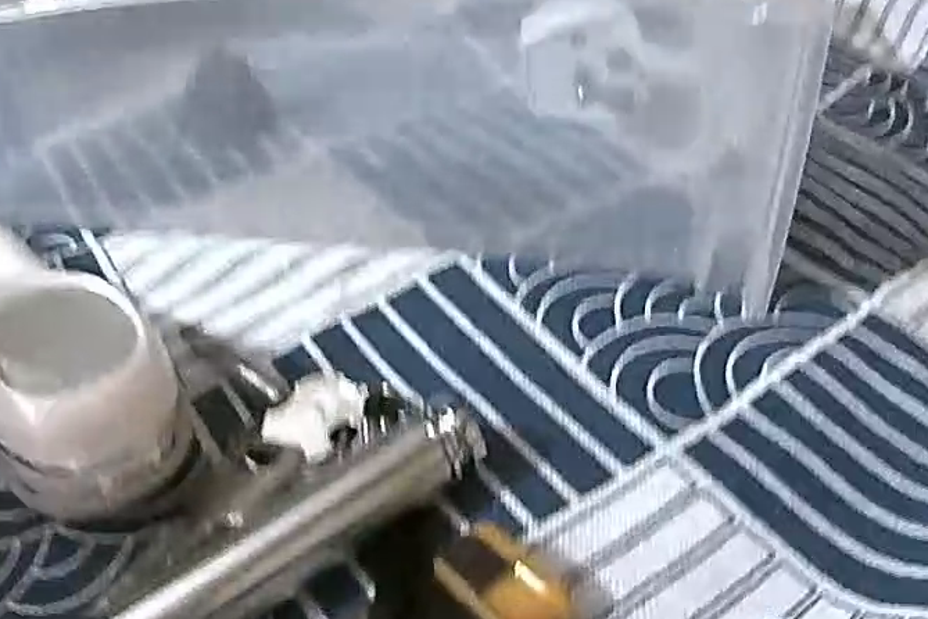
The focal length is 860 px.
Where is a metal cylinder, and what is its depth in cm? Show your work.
Position in the image: (221, 591)
Edges: (273, 503), (321, 571)
Span in the image = √((321 − 273)² + (571 − 503)²) = 83 px
Physical span ≈ 1.4 cm
Distance from the camera = focal length × physical span / span in the image = 860 × 1.4 / 83 = 14.5 cm
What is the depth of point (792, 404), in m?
0.170
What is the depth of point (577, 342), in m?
0.187
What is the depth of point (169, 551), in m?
0.147
